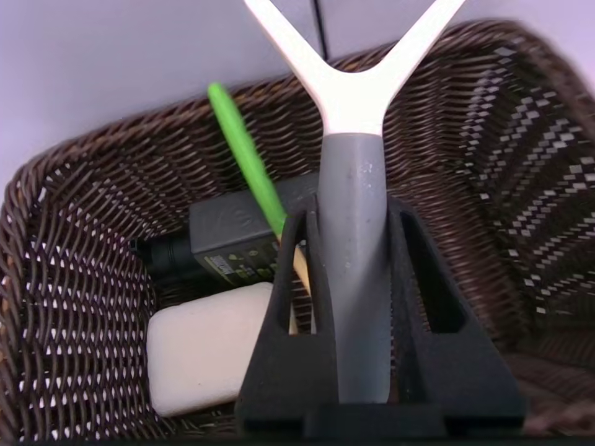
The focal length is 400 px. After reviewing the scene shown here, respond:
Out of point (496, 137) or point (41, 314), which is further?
point (496, 137)

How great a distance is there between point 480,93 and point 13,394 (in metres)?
0.282

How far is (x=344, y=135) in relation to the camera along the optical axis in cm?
11.7

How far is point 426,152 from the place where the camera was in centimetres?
27.5

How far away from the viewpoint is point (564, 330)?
20.6 centimetres

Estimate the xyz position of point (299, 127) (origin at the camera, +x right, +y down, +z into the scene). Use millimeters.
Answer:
(2, -58, 241)

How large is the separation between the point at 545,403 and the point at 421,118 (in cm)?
17.3

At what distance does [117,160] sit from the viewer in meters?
0.237

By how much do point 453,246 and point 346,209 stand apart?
0.556ft

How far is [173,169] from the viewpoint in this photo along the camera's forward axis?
0.822 ft

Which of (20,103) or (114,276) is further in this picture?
(114,276)

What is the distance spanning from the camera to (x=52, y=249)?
221 millimetres

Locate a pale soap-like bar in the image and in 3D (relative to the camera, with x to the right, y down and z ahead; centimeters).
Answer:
[203,347], at (-5.7, 7.6, 24.7)

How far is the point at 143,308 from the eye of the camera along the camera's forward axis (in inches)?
10.51

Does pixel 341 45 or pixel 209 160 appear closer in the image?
pixel 341 45

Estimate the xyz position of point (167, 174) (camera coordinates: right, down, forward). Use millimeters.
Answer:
(-80, -30, 253)

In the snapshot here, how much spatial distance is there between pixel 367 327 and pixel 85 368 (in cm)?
17.1

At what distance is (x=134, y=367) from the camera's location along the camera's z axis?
0.243 meters

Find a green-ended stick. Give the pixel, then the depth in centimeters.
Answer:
(246,155), 20.2 centimeters
